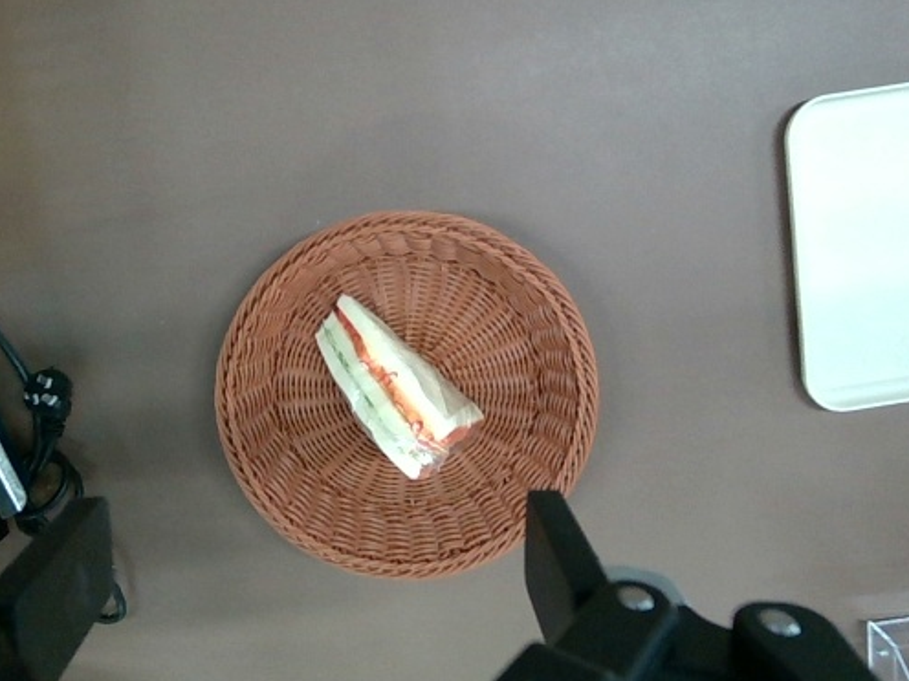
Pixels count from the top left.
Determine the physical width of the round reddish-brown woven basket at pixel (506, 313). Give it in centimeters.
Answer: My estimate is 29.4 centimeters.
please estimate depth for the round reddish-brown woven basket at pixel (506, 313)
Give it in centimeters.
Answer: Estimated at 57.7 centimeters.
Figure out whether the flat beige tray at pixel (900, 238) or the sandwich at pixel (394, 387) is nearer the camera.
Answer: The sandwich is the nearer one.
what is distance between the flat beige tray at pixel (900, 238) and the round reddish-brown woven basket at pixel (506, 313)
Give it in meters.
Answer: Straight line: 0.334 meters.
